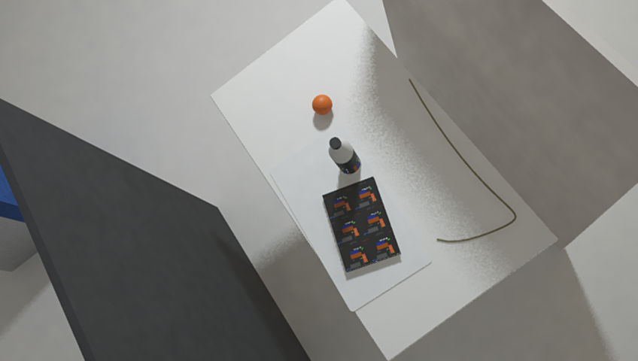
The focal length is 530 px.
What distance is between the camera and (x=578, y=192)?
4.608ft

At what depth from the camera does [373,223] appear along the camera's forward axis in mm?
1442

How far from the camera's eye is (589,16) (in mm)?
2188

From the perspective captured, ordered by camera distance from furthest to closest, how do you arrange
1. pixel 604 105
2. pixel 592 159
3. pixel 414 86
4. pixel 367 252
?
pixel 414 86 > pixel 367 252 > pixel 592 159 > pixel 604 105

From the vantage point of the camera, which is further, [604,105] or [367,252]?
[367,252]

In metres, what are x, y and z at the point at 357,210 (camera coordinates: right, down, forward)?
(0.106, 0.084, 1.464)

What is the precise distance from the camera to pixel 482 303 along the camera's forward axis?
2002mm

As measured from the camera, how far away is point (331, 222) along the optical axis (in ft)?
4.839

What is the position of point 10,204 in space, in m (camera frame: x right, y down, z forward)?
(-1.179, 0.090, 2.034)

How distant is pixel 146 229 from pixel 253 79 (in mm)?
566

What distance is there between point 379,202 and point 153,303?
634mm

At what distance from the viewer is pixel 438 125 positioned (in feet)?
4.874

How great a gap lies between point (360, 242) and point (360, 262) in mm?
53

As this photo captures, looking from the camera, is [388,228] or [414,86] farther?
[414,86]

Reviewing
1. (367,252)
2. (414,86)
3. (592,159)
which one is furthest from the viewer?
(414,86)

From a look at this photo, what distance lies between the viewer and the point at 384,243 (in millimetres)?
1421

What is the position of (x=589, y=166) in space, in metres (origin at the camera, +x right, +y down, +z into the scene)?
(0.627, -0.032, 1.234)

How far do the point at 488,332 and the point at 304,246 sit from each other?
795mm

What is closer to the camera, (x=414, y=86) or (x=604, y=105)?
(x=604, y=105)

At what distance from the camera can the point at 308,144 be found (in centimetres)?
157.6

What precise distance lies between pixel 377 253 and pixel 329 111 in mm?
440

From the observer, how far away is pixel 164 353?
3.872 feet

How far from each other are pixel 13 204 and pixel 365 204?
1.427 meters
